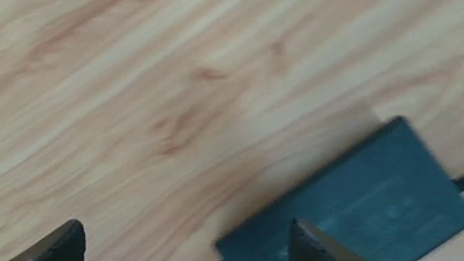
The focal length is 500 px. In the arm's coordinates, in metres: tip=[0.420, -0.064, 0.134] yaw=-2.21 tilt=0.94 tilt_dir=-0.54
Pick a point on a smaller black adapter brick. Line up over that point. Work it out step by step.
Smaller black adapter brick: pixel (386, 199)
Where the gripper would land: (217, 224)
Offset right in the image: about 0.078 m
Offset up in the image: about 0.012 m
Image right, in the arm's axes = (cos(yaw), sin(yaw)) = (cos(-2.21), sin(-2.21)) = (-0.597, -0.803)
Image up, in the arm's axes = (-sin(yaw), cos(yaw)) = (0.803, -0.597)
Move = offset right * image right + offset up * image up = 0.078 * (-0.597, -0.803) + 0.012 * (0.803, -0.597) = (-0.037, -0.070) m
New position = tip + move = (0.420, -0.064) + (-0.037, -0.070) = (0.383, -0.134) m
Distance to move = sqrt((-0.037)^2 + (-0.070)^2) = 0.079 m
Already lined up (within 0.02 m)? 0.079 >= 0.02, so no
